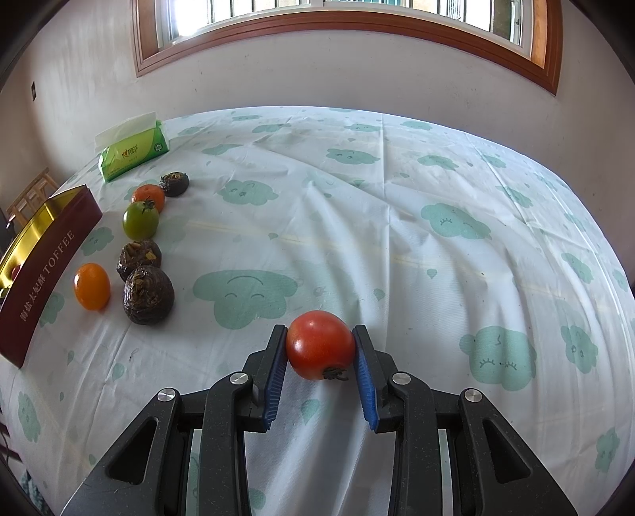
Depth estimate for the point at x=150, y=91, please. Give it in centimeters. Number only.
63.2
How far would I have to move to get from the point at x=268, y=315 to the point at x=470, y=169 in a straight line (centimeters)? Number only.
32.2
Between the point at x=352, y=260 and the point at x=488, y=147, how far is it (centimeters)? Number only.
44.7
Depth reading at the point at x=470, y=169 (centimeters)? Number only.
27.3
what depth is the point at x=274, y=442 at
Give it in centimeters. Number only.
9.2
